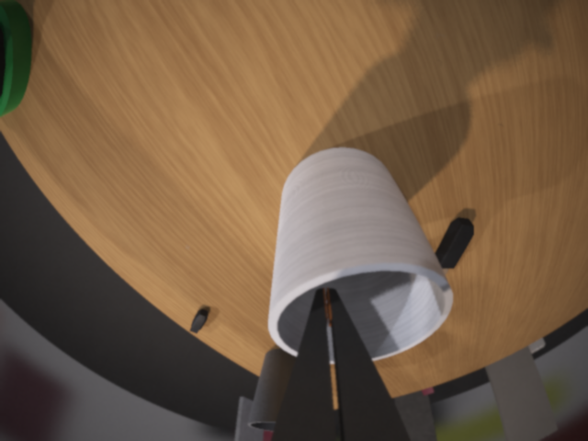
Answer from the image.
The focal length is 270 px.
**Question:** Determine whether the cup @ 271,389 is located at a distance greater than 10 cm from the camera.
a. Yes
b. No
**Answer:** a. Yes

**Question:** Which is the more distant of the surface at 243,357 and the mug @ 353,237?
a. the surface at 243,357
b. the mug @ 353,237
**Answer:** a. the surface at 243,357

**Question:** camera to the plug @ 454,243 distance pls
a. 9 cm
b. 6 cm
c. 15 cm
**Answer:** c. 15 cm

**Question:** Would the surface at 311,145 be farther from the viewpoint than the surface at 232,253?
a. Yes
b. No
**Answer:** b. No

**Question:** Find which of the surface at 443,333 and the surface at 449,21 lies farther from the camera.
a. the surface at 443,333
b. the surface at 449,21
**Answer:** a. the surface at 443,333

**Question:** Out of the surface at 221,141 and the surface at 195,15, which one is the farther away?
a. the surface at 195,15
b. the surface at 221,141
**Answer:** b. the surface at 221,141

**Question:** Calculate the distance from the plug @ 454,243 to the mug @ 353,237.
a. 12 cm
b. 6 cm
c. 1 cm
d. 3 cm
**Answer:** a. 12 cm

